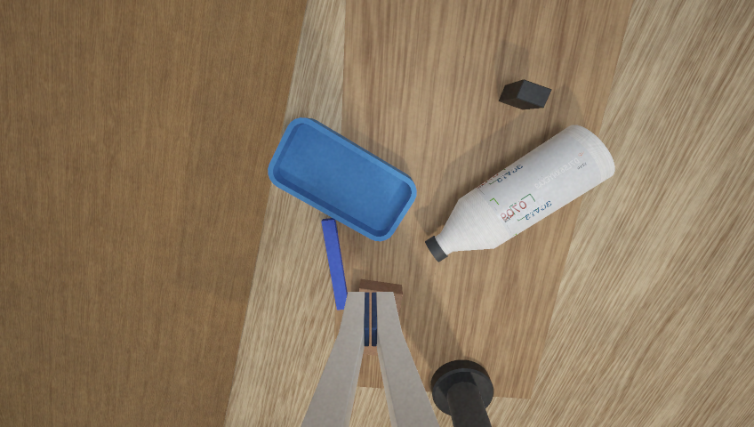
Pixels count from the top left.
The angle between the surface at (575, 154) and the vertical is 59 deg.
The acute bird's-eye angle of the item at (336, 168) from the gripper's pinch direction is 30 deg.
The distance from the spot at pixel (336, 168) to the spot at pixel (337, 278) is 0.148 meters.
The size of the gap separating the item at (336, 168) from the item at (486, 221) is 0.037 meters.
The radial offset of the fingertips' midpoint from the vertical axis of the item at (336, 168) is 0.044 meters.
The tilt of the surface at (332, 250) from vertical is 90 deg.
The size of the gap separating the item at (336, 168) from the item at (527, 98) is 0.133 meters.
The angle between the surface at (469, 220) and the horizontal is 45 deg.
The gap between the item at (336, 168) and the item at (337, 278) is 0.008 meters.
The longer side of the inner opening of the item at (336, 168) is 0.154 meters.
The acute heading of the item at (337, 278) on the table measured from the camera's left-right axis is 83 deg.
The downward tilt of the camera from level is 74 deg.
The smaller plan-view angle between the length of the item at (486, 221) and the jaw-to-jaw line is 36 deg.
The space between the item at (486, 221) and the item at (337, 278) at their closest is 0.112 meters.
